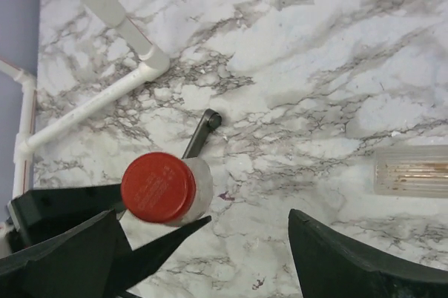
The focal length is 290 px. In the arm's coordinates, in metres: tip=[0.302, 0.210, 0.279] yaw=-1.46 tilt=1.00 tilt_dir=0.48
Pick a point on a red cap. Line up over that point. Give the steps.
Red cap: pixel (159, 187)
Spot straight below the gripper: (311, 198)
Gap right in the image ≈ -0.021 m
Gap up in the image ≈ 0.016 m
Image right, in the arm's axes = (cos(yaw), sin(yaw)) = (cos(-1.46), sin(-1.46)) = (0.111, -0.994)
Image up, in the arm's axes = (-sin(yaw), cos(yaw)) = (0.994, 0.111)
Move = gap right × image right + gap up × image up = -0.021 × (0.111, -0.994) + 0.016 × (0.994, 0.111) = (0.014, 0.023) m
Goal = tip + move = (0.302, 0.210) + (0.014, 0.023) = (0.316, 0.233) m
Distance to move = √(0.014² + 0.023²) = 0.027 m
Lined up to begin with (within 0.02 m)? 0.027 ≥ 0.02, so no
